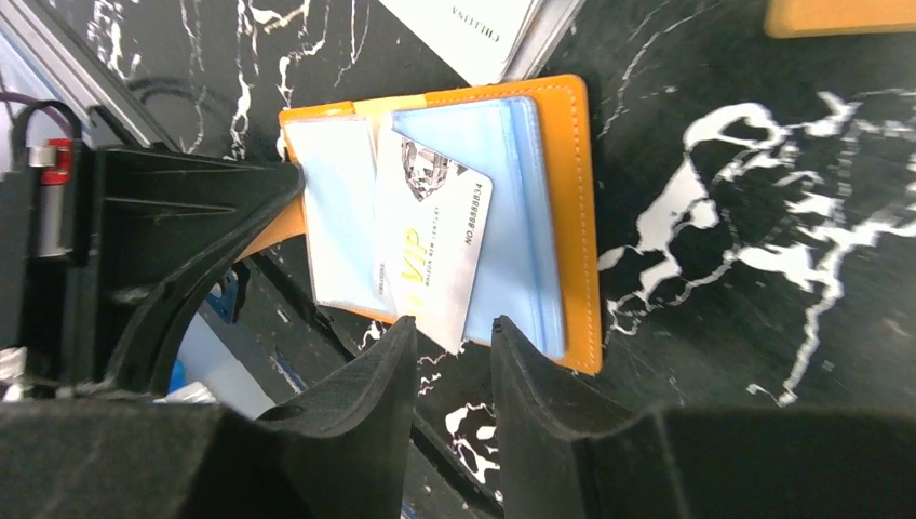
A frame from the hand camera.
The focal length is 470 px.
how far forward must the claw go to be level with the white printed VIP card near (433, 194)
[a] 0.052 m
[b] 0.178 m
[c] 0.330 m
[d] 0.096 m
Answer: a
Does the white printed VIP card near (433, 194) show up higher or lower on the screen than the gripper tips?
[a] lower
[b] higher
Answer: b
